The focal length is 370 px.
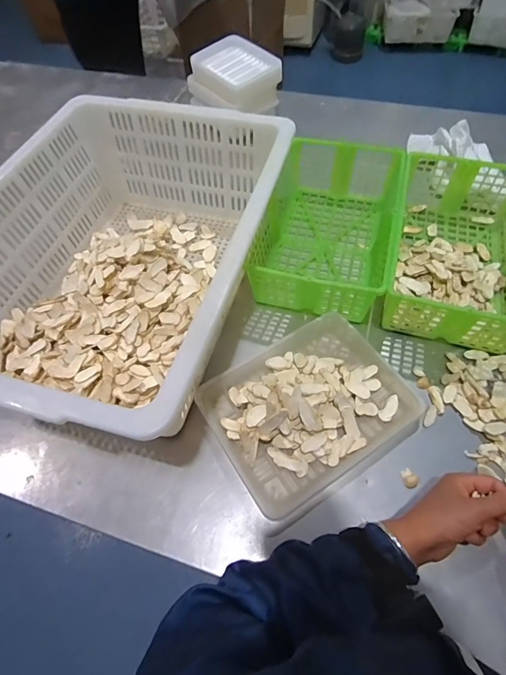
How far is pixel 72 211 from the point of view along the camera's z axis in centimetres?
67.8

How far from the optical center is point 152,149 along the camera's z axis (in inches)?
27.39

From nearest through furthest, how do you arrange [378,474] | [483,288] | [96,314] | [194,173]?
1. [378,474]
2. [96,314]
3. [483,288]
4. [194,173]

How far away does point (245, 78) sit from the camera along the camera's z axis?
838 millimetres

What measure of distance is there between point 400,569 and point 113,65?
7.768 feet

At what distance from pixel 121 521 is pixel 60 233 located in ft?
1.590

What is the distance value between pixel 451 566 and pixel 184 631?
0.306 metres

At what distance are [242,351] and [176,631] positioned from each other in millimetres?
360

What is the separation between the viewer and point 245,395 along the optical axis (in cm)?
51.2

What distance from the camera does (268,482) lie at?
0.485 metres

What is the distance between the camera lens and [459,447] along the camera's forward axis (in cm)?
50.7

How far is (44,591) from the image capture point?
5.090 feet

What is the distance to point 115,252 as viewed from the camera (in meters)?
0.586

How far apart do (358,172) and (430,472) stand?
1.856 feet

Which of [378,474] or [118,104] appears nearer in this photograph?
[378,474]

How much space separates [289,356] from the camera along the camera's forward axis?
0.575 meters

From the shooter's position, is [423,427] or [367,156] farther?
[367,156]

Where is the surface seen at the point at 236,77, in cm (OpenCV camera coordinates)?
(-3.7, -58.6, 84.6)

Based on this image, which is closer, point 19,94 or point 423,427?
point 423,427

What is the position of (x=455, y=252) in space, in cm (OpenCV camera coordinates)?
(35.9, -15.0, 66.4)

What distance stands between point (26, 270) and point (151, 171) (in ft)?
0.988

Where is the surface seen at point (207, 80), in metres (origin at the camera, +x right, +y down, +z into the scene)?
(-0.103, -0.588, 0.858)

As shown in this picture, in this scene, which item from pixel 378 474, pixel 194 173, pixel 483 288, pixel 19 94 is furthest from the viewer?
pixel 19 94
